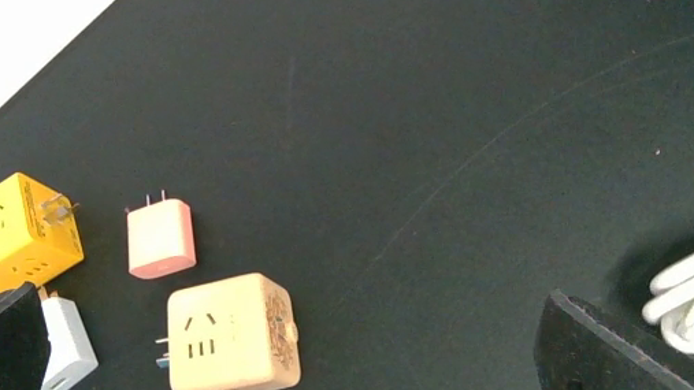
Seen from the camera, the yellow cube at pixel (14, 231) lies at a depth of 35.8 centimeters.
Side to side, the width of the pink adapter at pixel (162, 237) is about 4.5 centimeters.
Depth-wise, of the white adapter at pixel (66, 346) and the beige socket cube at pixel (227, 335), the nearer is the beige socket cube.
